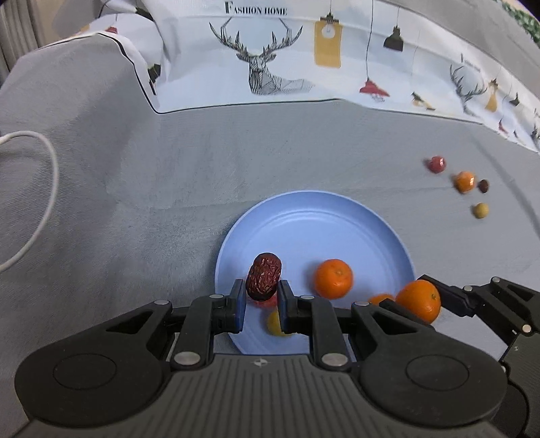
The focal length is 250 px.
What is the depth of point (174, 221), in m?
0.256
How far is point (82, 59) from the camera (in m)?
0.188
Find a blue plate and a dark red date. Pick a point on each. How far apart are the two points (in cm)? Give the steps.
Blue plate: pixel (323, 216), depth ≈ 26.5 cm
Dark red date: pixel (263, 276), depth ≈ 15.1 cm
Offset in the image plane ≈ 7.7 cm
Depth offset = 26.5 − 15.1 = 11.4 cm
Distance = √(offset in the image plane² + depth offset²) = √(7.7² + 11.4²) = 13.8 cm
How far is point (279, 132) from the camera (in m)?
0.353
